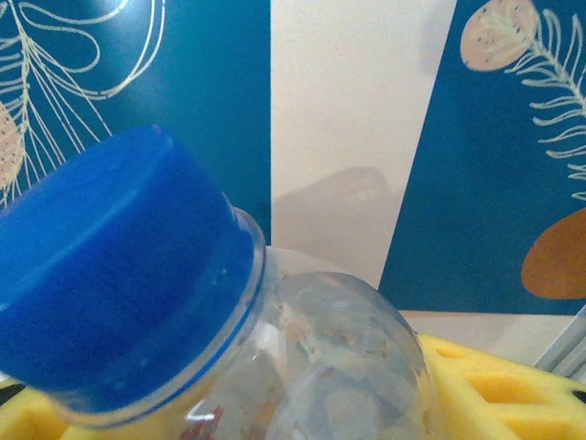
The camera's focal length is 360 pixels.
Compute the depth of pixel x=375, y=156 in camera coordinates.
30.9 cm
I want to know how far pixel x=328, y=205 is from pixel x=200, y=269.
28.9 cm
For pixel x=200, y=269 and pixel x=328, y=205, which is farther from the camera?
pixel x=328, y=205
